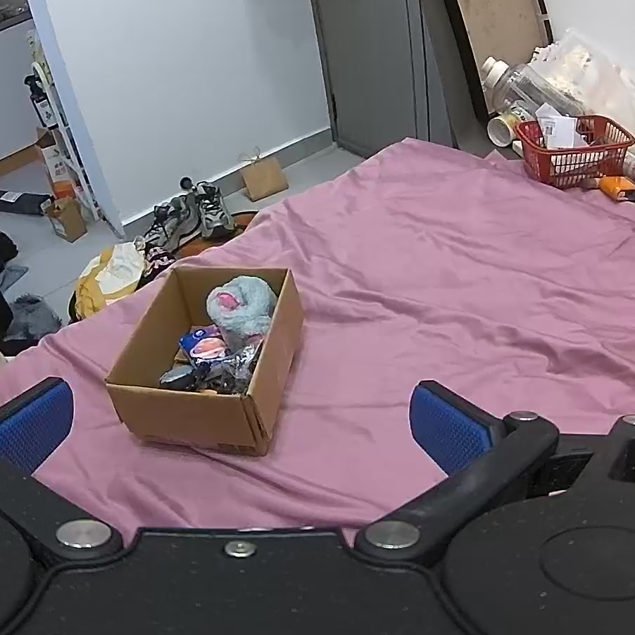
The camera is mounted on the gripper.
<question>To get to the blue packet, must the red basket seen at [574, 157] move right or left in the picture?</question>
<answer>left</answer>
<question>To land on the brown cardboard box seen at [190, 412], should the red basket seen at [574, 157] move up or down on screen?</question>
<answer>down</answer>
<question>To reach the red basket seen at [574, 157], does the brown cardboard box seen at [190, 412] need to go left or right, judging by the image?</question>
<answer>right</answer>
<question>To get to the red basket seen at [574, 157], which way along the depth axis does the brown cardboard box seen at [190, 412] move, closer to the camera or farther from it?</question>
<answer>farther</answer>
